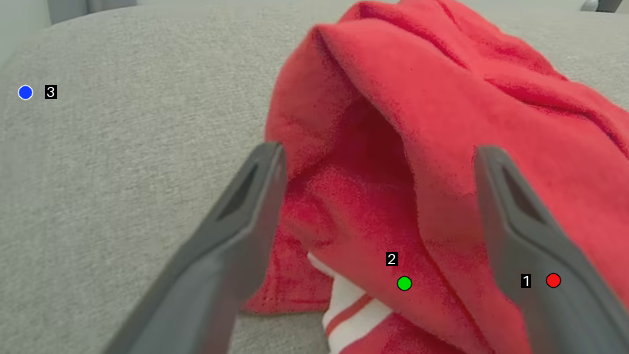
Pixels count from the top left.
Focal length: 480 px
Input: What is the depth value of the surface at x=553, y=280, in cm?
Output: 7.3
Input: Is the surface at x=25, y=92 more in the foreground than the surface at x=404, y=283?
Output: nope
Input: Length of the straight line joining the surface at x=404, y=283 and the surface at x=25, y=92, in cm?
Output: 25.4
